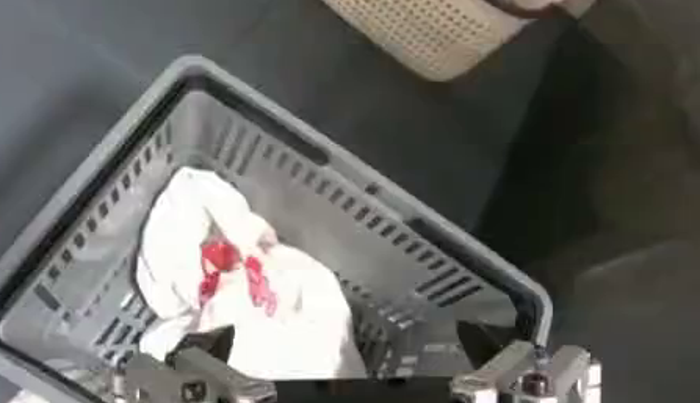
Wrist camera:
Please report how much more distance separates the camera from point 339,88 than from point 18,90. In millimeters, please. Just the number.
180
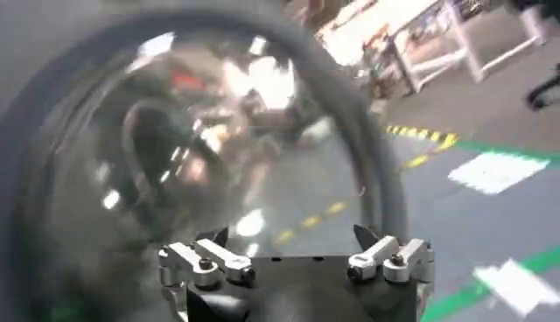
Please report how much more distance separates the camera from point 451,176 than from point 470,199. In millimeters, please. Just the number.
240
